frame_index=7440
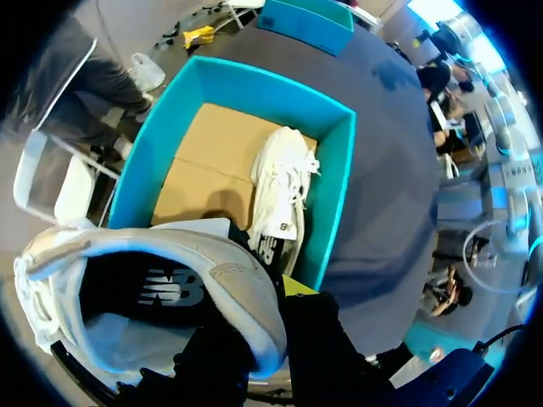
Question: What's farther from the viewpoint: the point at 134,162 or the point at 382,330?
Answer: point at 382,330

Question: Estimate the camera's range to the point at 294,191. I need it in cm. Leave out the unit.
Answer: 27

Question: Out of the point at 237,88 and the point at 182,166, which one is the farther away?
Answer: point at 182,166

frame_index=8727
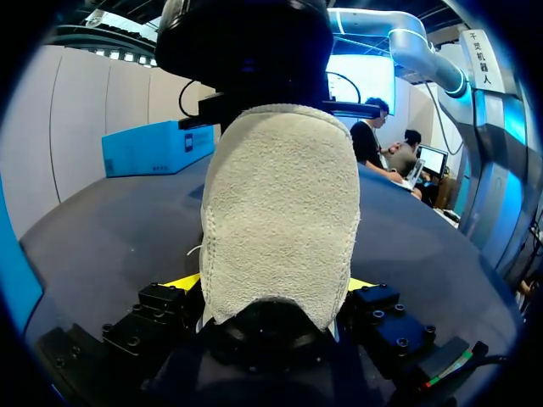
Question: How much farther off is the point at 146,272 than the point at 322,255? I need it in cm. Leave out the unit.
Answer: 6

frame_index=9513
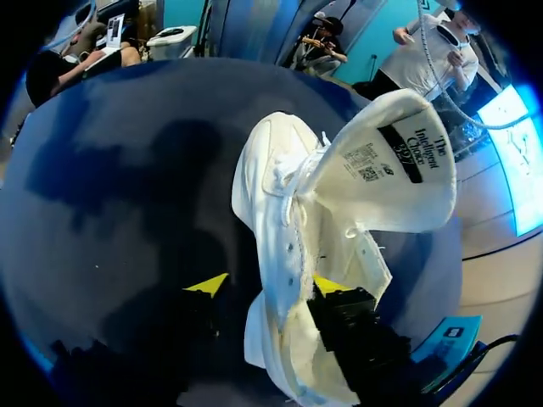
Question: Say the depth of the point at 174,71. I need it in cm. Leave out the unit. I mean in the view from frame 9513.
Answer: 22

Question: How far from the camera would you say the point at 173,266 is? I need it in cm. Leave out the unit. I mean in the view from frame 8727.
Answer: 14

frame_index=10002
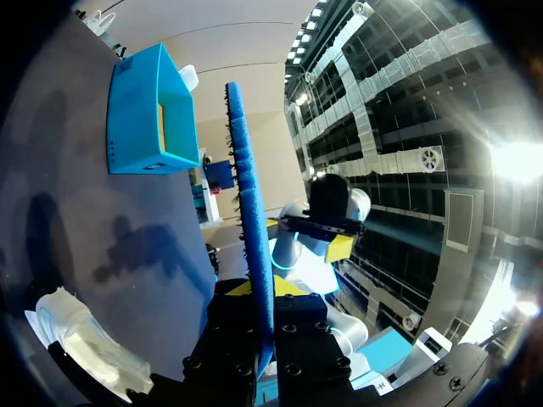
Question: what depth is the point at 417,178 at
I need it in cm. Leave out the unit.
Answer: 309

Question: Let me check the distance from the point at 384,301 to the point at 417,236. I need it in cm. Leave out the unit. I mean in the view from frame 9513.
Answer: 16

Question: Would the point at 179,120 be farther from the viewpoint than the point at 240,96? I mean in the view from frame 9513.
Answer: No

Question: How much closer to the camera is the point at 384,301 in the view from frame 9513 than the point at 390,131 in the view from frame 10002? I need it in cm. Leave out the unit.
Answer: 317

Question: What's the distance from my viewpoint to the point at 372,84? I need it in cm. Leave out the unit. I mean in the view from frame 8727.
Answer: 125

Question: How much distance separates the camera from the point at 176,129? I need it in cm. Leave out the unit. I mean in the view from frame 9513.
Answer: 20

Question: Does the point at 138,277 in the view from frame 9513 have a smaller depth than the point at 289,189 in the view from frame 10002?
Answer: Yes

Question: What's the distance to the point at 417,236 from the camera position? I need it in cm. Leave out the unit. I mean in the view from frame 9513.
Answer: 27

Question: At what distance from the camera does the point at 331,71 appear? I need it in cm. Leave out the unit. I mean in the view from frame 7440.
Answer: 43

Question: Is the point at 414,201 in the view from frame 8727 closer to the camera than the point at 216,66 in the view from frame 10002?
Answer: Yes

